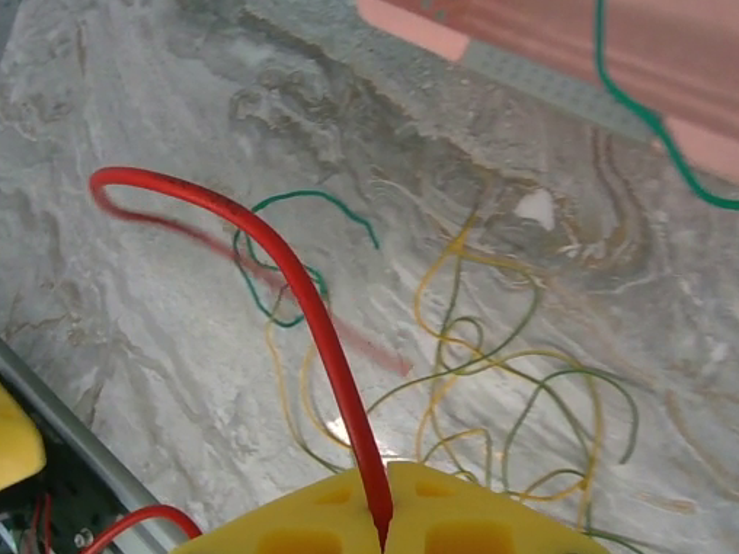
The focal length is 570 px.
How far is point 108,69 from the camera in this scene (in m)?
0.457

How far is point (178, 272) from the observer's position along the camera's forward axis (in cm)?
40.5

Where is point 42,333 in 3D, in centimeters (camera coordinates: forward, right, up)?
(47.7, -27.5, -4.8)

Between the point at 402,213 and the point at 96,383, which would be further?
the point at 96,383

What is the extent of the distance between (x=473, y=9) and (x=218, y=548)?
307mm

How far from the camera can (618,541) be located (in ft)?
0.847

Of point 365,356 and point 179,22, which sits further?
point 179,22

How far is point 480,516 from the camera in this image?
0.072 m

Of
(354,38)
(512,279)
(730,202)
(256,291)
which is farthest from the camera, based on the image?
(256,291)

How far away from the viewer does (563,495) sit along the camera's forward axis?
27.1 centimetres

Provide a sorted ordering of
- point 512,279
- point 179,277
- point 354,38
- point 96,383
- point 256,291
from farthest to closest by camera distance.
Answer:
point 96,383, point 179,277, point 256,291, point 354,38, point 512,279

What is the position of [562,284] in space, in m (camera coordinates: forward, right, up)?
(0.279, 0.095, -0.004)

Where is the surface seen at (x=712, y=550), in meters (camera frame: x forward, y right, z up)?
(0.241, 0.148, -0.118)

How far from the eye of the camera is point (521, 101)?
0.294m

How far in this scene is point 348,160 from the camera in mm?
343

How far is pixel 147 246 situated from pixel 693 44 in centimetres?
36.4

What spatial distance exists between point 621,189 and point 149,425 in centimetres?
34.7

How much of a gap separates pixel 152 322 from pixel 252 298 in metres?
0.095

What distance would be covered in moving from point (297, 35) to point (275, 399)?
23.4cm

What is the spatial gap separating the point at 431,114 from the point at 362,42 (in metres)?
0.068

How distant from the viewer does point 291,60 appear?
1.209ft

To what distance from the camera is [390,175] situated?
12.93 inches

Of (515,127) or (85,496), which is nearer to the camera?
(515,127)
